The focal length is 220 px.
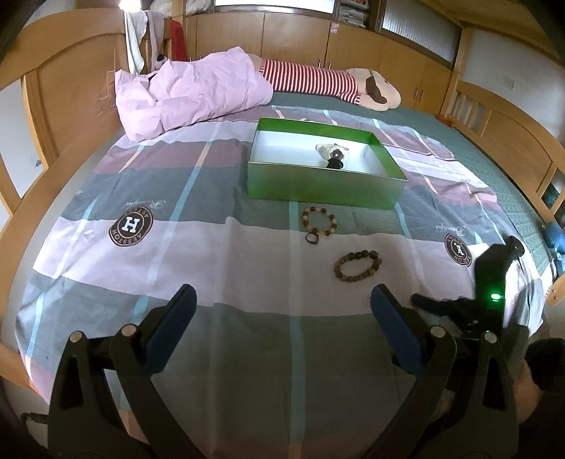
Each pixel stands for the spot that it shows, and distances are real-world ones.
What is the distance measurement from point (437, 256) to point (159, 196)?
0.504 meters

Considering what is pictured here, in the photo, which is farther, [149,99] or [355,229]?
[149,99]

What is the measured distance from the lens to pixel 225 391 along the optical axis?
162 millimetres

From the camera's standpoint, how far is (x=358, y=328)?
0.730 feet

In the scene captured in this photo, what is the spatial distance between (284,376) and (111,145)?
0.682 meters

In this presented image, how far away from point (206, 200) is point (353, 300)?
27.3cm

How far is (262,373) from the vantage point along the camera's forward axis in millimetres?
181

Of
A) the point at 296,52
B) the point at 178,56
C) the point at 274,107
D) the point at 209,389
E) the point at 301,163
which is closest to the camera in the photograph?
the point at 209,389

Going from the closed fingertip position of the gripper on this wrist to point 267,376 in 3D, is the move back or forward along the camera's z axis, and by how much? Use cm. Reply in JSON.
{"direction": "forward", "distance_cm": 4.8}

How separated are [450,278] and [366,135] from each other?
0.369 metres

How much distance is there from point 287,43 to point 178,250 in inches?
49.47

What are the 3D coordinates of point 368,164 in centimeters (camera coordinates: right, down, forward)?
(20.3, -13.9, 46.9)

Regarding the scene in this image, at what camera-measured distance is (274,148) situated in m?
0.480

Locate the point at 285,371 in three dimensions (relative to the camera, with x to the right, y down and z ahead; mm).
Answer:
(3, 151, 184)

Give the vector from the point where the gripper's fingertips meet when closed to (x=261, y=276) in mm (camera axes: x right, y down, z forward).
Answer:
(-26, 30, 131)

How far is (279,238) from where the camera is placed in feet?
1.009

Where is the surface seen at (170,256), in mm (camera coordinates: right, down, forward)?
(-151, 44, 264)

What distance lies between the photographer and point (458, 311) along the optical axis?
16.7 cm

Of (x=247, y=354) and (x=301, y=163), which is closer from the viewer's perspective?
(x=247, y=354)

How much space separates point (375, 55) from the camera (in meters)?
0.965

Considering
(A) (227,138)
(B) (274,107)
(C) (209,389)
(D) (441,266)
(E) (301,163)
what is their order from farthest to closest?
(B) (274,107) → (A) (227,138) → (E) (301,163) → (D) (441,266) → (C) (209,389)

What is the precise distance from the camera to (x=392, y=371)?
0.183 meters

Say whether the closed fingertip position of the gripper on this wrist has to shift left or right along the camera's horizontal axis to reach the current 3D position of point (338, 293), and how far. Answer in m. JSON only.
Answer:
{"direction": "right", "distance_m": 0.070}

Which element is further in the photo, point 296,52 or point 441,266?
point 296,52

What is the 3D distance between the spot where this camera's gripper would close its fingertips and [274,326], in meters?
0.118

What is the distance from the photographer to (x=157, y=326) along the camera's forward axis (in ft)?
0.226

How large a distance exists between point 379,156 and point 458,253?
0.267 meters
